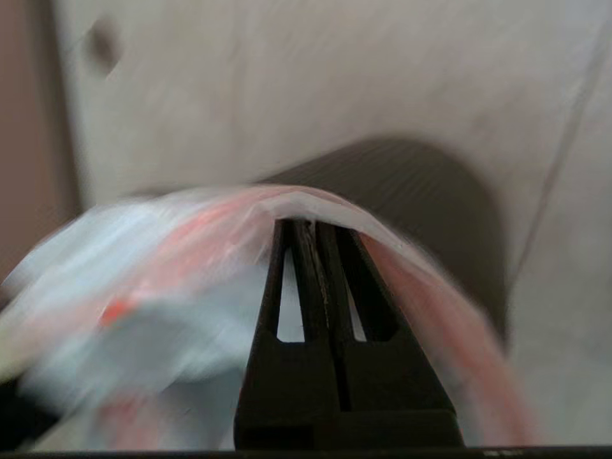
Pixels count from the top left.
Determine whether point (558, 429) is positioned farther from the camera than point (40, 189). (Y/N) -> N
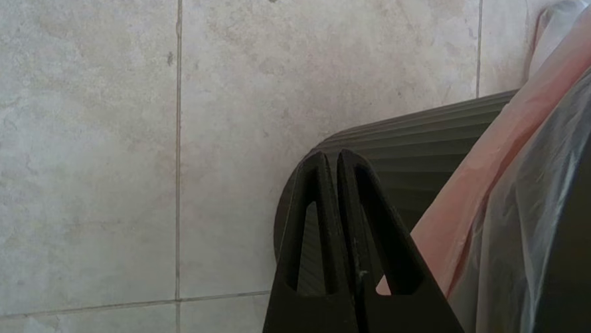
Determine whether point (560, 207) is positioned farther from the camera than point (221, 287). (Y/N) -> N
